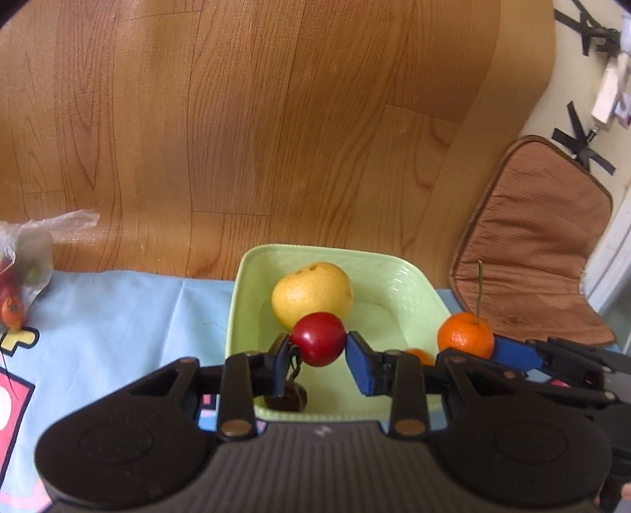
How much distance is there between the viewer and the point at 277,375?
0.346 ft

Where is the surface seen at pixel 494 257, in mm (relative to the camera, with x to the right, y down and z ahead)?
(245, -20, 369)

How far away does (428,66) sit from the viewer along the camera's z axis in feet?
0.684

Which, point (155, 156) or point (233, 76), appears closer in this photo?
point (233, 76)

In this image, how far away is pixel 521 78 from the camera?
206 millimetres

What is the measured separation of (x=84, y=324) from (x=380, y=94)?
1.126ft

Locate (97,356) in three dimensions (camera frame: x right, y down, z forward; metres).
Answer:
(-0.185, 0.070, 0.181)

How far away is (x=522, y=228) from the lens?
34.5 cm

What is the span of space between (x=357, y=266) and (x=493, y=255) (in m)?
0.220

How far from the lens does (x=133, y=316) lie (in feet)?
0.738

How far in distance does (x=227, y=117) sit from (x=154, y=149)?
0.085 m

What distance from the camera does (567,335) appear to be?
308 mm

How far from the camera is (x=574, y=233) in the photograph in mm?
362

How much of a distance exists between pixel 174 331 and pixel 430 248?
31.8 centimetres

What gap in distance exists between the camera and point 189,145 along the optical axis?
24.6 centimetres

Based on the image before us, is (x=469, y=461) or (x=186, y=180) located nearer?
(x=469, y=461)

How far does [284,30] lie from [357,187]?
0.589 ft

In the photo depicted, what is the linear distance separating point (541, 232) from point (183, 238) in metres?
0.489

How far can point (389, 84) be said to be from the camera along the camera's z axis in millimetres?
223

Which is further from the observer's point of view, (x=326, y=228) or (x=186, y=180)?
(x=326, y=228)

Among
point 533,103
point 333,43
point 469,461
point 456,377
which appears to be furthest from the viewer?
point 533,103

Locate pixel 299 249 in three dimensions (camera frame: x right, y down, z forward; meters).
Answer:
(-0.022, -0.021, 0.281)

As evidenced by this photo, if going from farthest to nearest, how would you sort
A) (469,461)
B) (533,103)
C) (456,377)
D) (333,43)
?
(533,103) > (333,43) > (456,377) > (469,461)
